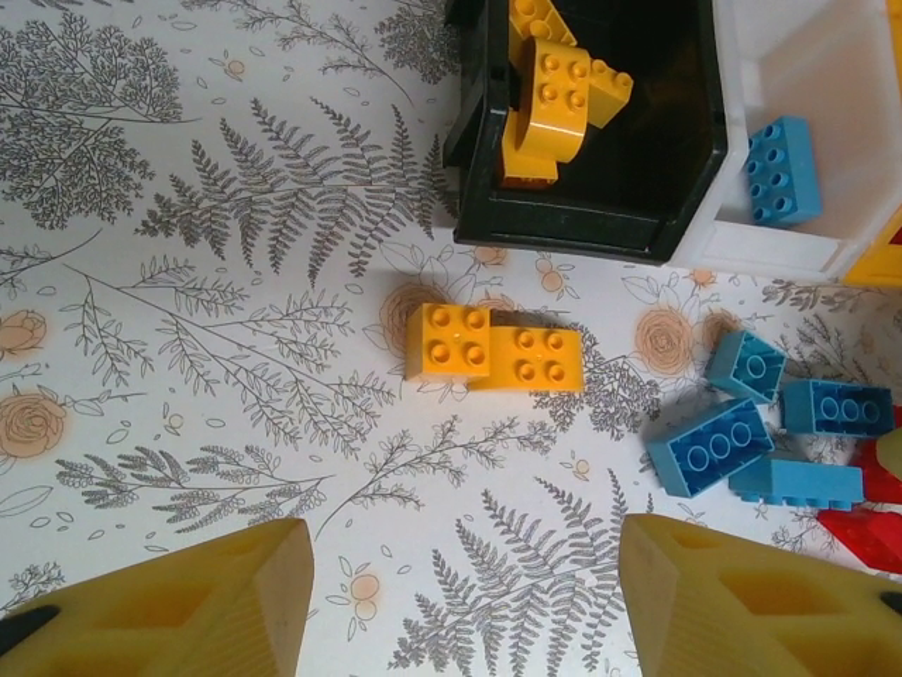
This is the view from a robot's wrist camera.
In a swap of the orange-yellow brick seen at 530,358 and the blue lego seen at 725,437, is the blue lego seen at 725,437's trip across the image toward the left or right?
Answer:
left
Exchanging the blue lego seen at 725,437 with the orange-yellow lego seen at 448,349, does the orange-yellow lego seen at 448,349 travel toward the image's left or right side?
Answer:
right
